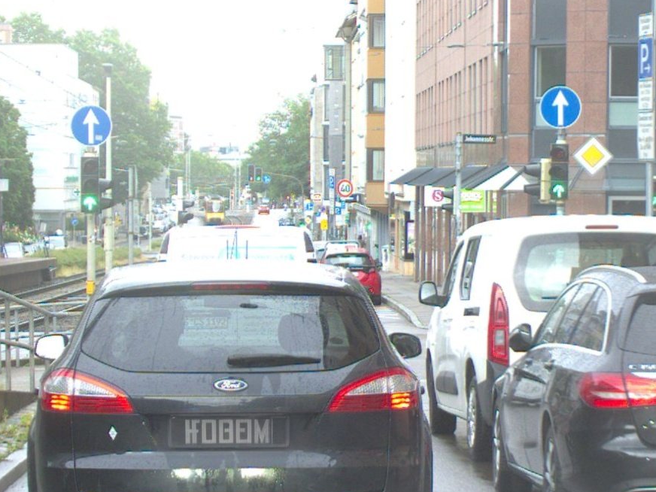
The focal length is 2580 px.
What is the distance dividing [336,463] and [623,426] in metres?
2.47

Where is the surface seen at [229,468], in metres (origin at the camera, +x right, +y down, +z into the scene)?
(-0.40, 0.90, 10.52)

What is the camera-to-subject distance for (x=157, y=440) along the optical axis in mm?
10488

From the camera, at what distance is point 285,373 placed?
1061 centimetres

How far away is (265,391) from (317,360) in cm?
25

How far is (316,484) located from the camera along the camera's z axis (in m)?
10.6

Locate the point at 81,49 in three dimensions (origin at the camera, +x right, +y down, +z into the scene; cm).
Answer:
(-355, -281, 3718)

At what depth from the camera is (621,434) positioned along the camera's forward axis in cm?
1269

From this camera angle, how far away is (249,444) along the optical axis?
10566 millimetres

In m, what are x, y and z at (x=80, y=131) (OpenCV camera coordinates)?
(-3.60, -1.65, 37.42)

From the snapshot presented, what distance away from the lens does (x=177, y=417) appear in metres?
10.5

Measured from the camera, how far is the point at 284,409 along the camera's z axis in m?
10.6

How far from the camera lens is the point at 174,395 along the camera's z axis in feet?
34.7

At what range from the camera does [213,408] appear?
34.5 ft
